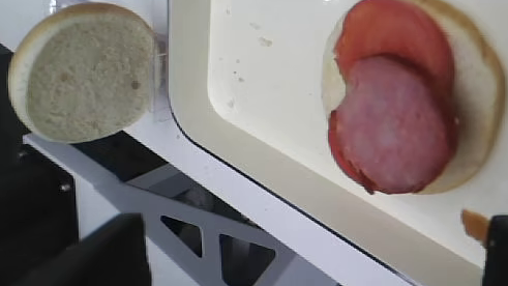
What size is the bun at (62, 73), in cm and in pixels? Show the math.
Actual size: about 8.4 cm
Endpoints: (8, 73), (152, 73)
Apparent size = 152 - 8 = 144 px
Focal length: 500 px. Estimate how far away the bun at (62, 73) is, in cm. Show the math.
Depth = focal length * actual size / apparent size = 500 * 8.4 / 144 = 29.2 cm
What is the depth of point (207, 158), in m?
0.361
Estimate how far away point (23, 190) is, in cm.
43.1
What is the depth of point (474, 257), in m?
0.245
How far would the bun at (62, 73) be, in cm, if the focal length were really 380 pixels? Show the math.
Depth = focal length * actual size / apparent size = 380 * 8.4 / 144 = 22.2 cm
